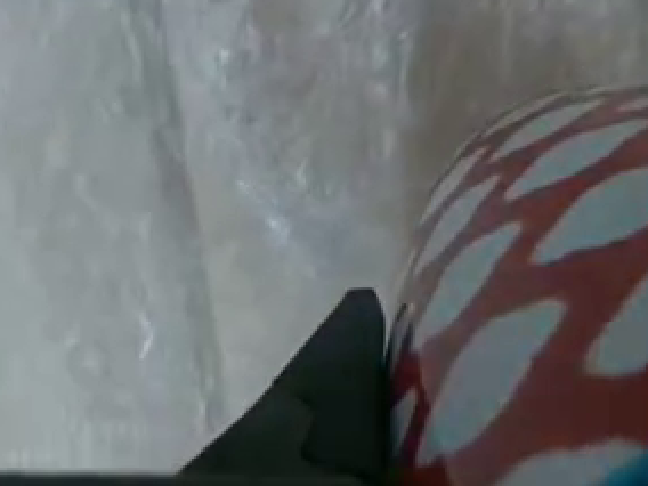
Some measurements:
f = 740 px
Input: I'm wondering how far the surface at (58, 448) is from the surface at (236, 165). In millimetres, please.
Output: 90 mm
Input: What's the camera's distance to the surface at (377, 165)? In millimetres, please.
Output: 172 mm
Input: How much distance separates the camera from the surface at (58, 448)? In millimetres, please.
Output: 196 mm
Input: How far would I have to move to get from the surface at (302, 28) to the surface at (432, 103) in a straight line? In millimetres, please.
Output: 34 mm
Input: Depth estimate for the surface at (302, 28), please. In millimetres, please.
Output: 164 mm
